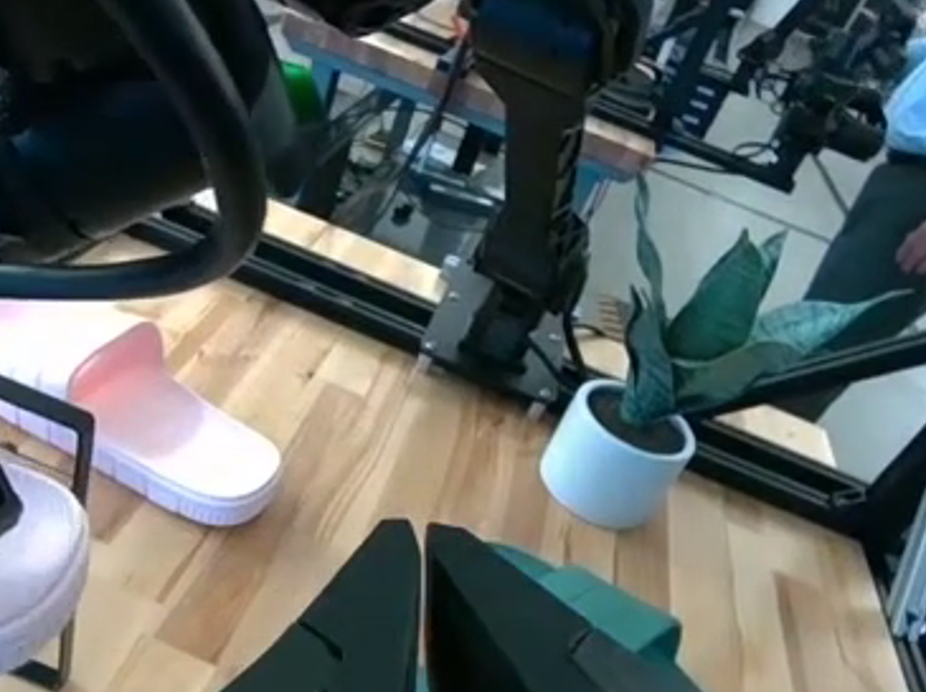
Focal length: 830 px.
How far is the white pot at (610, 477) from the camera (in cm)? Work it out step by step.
Real size ≈ 9.4 cm
Edges: (559, 427), (669, 490)
Size in the image = √((669 − 559)² + (490 − 427)²) = 127 px
Distance = focal length × real size ÷ size in the image = 830 × 9.4 ÷ 127 = 61.4 cm
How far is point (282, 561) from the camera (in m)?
0.519
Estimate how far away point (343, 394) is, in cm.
67.4
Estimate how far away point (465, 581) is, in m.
0.084
